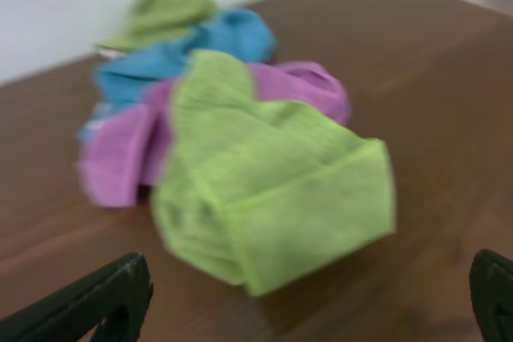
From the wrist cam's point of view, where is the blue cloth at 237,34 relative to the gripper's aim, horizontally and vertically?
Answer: 0.083 m left and 0.039 m up
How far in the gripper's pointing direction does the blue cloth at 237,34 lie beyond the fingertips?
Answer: 0.345 m
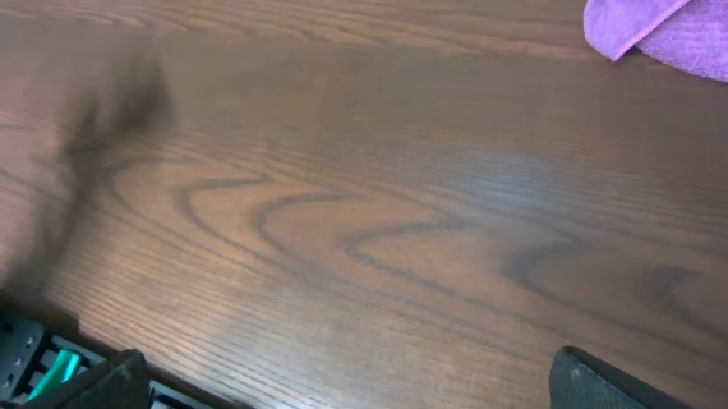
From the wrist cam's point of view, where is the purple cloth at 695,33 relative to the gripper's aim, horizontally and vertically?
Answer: 0.282 m right and 0.076 m up
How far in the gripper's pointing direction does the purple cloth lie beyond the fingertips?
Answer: 0.297 m
